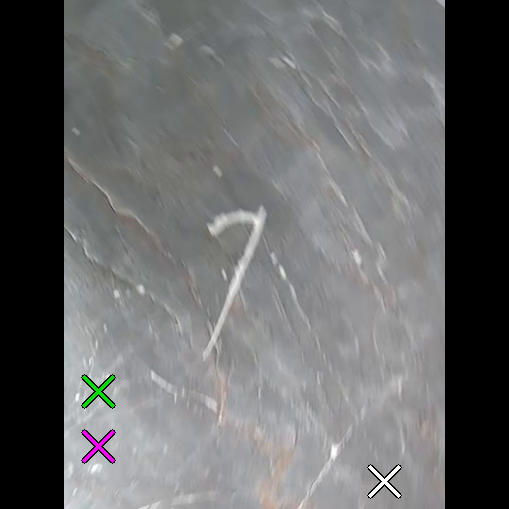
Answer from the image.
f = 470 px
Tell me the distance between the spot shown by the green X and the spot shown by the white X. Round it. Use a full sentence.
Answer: Measured in 3D, the distance from the spot shown by the green X to the spot shown by the white X is 14 centimetres.
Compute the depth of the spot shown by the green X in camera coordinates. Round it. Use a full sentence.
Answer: The spot shown by the green X sits 19 centimetres from the camera.
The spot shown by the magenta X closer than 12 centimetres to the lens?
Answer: no
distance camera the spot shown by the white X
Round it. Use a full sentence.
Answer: The camera is separated from the spot shown by the white X by 22 centimetres.
